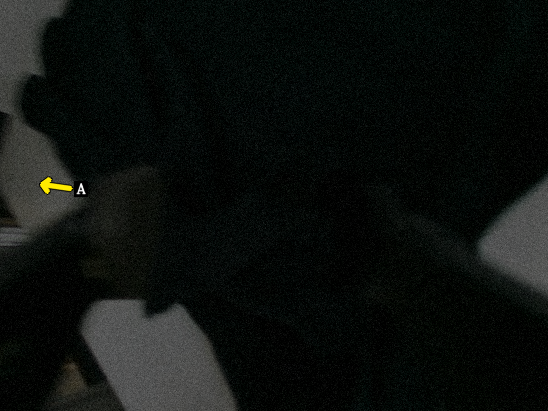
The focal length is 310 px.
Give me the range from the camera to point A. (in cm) 47.1 cm
